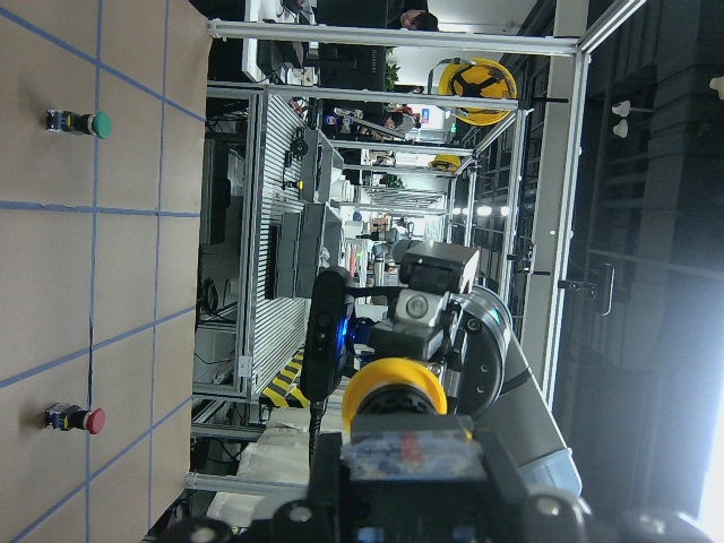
pixel (x=429, y=256) z distance from camera (centimetres)	25.9
closer one (pixel (x=25, y=380), pixel (x=479, y=356))	pixel (x=479, y=356)
depth offset pixel (x=570, y=468) relative to pixel (x=324, y=388) (centimetres)	8.1
pixel (x=468, y=330) camera depth (centimetres)	29.4
